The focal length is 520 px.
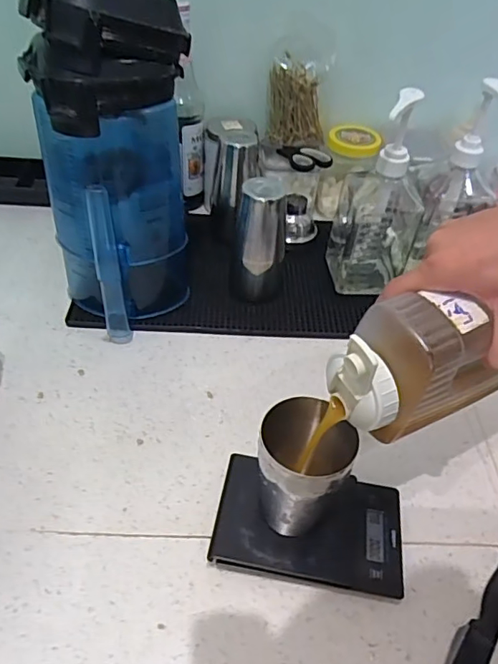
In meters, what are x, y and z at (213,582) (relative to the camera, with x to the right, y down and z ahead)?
(-0.034, 0.245, 0.490)

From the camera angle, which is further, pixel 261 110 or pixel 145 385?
pixel 261 110

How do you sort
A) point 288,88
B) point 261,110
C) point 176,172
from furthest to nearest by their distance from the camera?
point 261,110
point 288,88
point 176,172

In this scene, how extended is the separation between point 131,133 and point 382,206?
334mm

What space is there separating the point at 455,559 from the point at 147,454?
13.66 inches

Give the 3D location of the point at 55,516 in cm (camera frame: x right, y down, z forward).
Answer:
(-20.0, 19.2, 52.3)

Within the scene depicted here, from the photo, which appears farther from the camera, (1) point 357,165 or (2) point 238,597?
(1) point 357,165

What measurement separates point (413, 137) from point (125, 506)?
0.749 metres

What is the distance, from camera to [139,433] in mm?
604

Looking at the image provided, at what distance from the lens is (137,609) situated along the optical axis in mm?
465

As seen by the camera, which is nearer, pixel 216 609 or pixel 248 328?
pixel 216 609

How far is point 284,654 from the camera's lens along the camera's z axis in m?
0.449

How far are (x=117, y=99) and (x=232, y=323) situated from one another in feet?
1.047

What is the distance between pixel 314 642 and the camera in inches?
18.02

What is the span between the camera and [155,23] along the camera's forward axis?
520 mm

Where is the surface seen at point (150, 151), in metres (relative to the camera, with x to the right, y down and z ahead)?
(-0.113, -0.206, 0.608)

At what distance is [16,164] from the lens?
0.936m

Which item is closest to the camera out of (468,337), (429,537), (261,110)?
(468,337)

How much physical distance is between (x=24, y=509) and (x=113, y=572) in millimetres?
118

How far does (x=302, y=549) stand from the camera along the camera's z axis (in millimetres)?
491

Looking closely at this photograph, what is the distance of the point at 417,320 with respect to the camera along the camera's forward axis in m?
0.381

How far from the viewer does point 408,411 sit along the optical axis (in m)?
0.400

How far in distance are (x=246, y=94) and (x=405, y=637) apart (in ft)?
3.374
